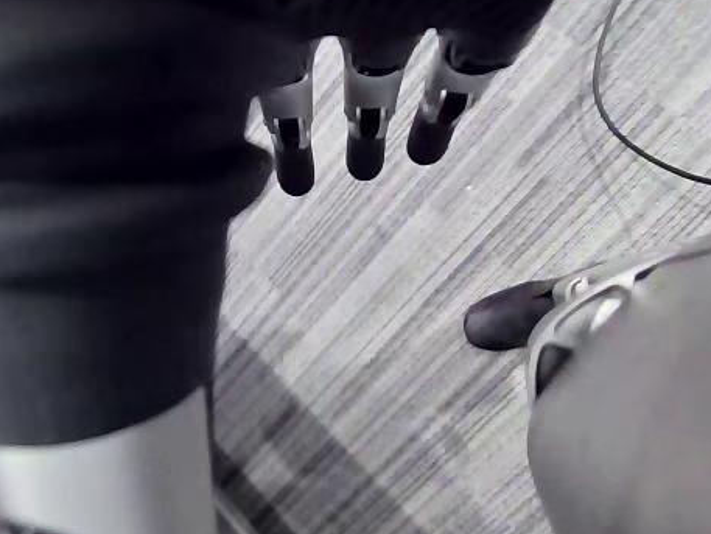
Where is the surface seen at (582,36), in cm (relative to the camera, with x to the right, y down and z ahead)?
(26.7, -27.4, 59.5)

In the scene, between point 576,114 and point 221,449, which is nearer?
point 576,114

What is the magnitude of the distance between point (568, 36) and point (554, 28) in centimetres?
1.9

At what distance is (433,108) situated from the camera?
0.141m

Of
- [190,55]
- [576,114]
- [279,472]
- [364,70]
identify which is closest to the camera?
[190,55]

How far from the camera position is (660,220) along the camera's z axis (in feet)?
1.900

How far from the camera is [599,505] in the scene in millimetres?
156

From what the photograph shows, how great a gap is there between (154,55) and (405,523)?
73.4cm

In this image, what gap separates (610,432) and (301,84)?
0.144 m

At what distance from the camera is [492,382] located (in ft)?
2.074

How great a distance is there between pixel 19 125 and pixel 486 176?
62.7 centimetres

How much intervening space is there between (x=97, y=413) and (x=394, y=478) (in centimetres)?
68.1

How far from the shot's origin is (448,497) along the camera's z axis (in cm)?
65.0

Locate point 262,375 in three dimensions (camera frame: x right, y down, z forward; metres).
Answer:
(-0.146, 0.169, 0.723)

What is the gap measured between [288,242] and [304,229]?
0.102ft

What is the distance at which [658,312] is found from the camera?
0.567 ft

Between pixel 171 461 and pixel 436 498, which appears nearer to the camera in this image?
pixel 171 461

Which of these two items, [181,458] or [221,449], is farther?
[221,449]

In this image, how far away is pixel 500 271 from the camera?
626mm

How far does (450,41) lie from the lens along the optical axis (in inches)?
3.79

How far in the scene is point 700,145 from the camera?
56.7 cm

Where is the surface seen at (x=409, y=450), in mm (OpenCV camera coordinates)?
(73, 253, 663)

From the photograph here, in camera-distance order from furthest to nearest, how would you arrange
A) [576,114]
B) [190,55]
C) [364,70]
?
[576,114]
[364,70]
[190,55]
